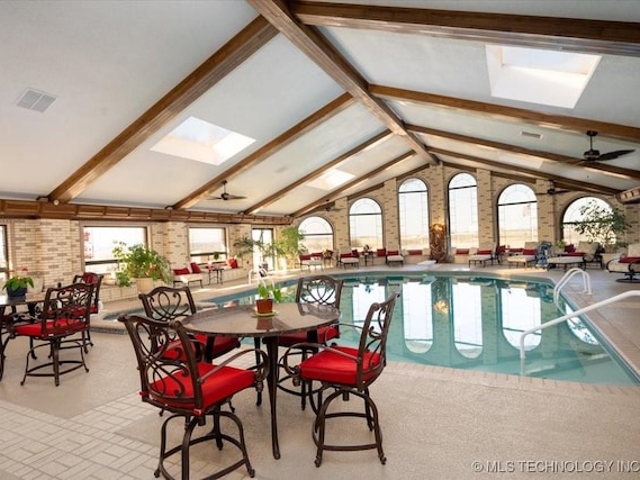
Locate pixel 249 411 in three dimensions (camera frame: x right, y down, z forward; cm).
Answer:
(-53, 129, 307)

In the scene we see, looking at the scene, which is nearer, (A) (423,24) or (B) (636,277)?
(A) (423,24)

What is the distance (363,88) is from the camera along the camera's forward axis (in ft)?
24.3

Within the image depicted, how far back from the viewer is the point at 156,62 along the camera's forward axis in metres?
5.56

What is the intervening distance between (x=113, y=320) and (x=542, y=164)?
10766mm

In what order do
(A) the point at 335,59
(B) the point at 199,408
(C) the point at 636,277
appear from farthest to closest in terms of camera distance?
(C) the point at 636,277 > (A) the point at 335,59 > (B) the point at 199,408

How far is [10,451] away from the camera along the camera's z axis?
259 centimetres

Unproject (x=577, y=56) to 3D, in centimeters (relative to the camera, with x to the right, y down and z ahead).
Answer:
(329, -234, 524)

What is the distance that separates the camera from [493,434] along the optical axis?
2.57 metres

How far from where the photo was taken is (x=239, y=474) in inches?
88.9

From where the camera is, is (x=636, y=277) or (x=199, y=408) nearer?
(x=199, y=408)

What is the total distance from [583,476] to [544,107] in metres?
5.48

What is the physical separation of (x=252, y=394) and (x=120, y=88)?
187 inches

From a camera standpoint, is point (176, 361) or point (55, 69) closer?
point (176, 361)

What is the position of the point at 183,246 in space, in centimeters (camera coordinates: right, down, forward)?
(-397, 20, 1186)

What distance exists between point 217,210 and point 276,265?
416 cm

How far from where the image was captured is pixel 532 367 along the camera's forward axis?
4.47m

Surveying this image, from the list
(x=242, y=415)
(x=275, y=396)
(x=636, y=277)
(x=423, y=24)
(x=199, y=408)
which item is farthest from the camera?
(x=636, y=277)

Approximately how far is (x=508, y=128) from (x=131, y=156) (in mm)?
7409

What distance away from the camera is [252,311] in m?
3.08

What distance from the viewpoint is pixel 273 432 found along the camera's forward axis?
2.43m

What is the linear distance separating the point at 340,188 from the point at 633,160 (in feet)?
31.3

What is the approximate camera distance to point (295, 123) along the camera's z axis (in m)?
8.85
